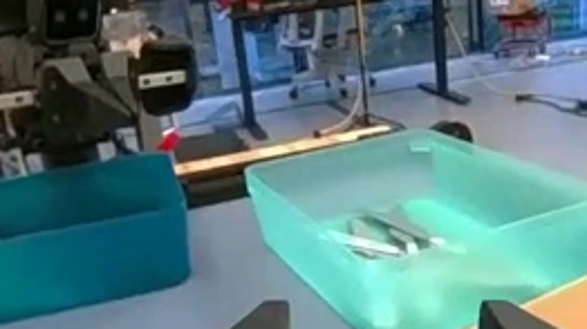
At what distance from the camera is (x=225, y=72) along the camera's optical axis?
15.691 feet

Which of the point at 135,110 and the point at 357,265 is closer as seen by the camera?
the point at 357,265

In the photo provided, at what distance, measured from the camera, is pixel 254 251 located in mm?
618

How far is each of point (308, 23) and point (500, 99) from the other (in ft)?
4.46

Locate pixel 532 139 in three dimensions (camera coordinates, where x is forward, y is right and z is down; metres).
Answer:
(3.733, 1.228, -0.126)

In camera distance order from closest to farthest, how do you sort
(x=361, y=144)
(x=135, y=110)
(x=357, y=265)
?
(x=357, y=265), (x=135, y=110), (x=361, y=144)

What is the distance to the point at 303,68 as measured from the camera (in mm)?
5019

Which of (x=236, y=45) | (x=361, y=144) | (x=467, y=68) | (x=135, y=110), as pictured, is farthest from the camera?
(x=467, y=68)

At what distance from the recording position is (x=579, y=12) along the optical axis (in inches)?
204.56

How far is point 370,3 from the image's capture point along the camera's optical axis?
4.60 m

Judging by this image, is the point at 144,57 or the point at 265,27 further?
the point at 265,27

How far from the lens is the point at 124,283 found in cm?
56.1

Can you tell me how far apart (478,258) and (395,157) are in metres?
0.25

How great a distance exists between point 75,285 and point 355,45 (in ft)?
15.08

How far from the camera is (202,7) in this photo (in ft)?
15.07

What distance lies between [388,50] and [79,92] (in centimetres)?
469.8

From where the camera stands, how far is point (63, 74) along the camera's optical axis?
0.53 metres

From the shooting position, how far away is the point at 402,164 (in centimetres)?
68.5

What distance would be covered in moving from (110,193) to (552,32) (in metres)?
5.03

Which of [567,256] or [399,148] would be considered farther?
[399,148]

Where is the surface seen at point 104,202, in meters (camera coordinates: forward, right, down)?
(0.714, -0.181, 0.037)

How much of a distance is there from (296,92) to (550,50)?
187.2 cm

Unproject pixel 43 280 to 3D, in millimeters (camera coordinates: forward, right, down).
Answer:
(544, -183, 86)
